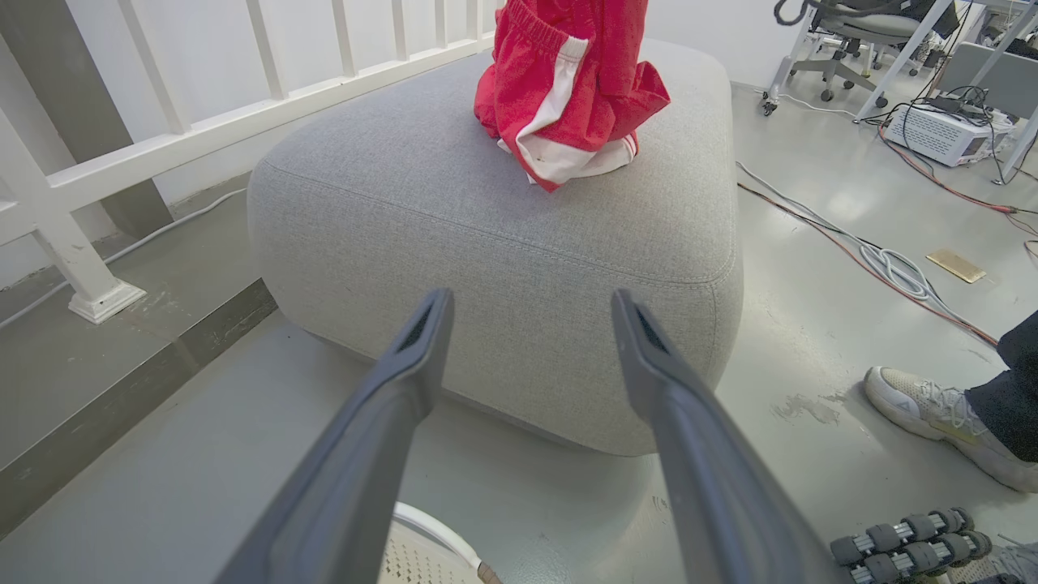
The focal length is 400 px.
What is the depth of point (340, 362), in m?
0.591
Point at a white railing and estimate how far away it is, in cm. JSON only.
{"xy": [162, 153], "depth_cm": 54.2}
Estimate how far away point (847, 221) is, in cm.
113.4
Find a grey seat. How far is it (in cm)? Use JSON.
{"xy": [486, 218], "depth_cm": 34.7}
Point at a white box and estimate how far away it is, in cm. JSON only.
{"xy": [941, 134], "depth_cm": 163.6}
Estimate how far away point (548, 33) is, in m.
0.282
